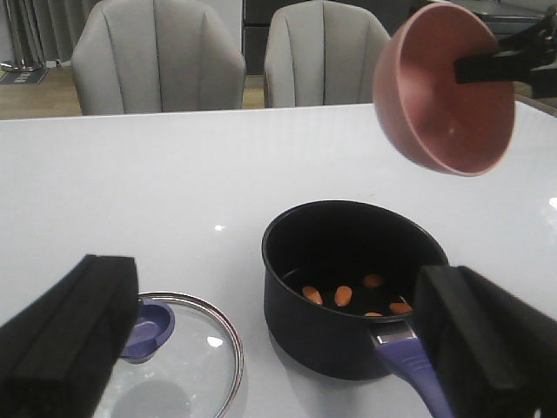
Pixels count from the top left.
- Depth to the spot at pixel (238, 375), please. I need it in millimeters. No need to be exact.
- 368 millimetres
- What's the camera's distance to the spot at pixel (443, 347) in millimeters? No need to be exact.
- 91 millimetres
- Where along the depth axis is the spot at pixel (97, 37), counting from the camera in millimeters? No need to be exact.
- 1129 millimetres
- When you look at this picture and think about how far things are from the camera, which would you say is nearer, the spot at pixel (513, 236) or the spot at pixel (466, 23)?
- the spot at pixel (466, 23)
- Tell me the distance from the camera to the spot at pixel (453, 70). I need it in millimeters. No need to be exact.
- 364 millimetres
